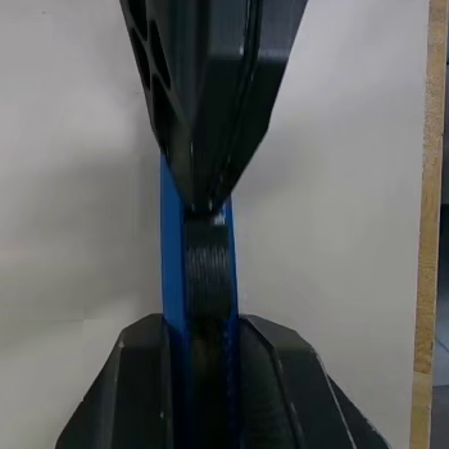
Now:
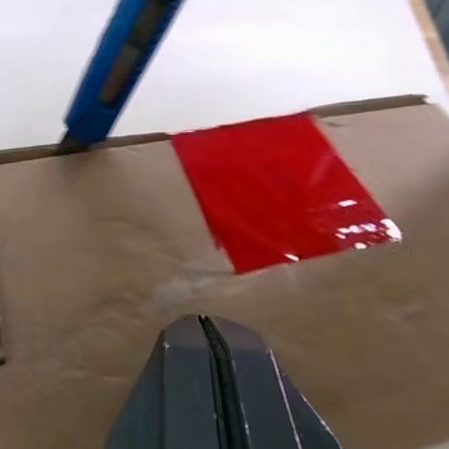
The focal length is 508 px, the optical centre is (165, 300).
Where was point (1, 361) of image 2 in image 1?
out of view
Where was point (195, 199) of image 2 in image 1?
out of view
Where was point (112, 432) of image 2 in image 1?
on the gripper
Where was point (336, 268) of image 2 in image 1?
out of view
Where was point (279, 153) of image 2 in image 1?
out of view
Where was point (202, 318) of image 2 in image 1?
moved
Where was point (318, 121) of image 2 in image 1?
out of view
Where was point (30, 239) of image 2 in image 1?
out of view
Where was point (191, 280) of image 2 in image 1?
out of view
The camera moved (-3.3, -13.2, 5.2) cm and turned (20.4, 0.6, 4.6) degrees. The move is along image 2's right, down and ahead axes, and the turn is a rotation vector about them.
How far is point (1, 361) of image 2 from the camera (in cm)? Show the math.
Match in image 1: out of view, so can't triangulate
Depth ≈ 10.0 cm
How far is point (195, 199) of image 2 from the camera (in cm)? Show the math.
Match in image 1: out of view, so can't triangulate
Depth ≈ 12.9 cm
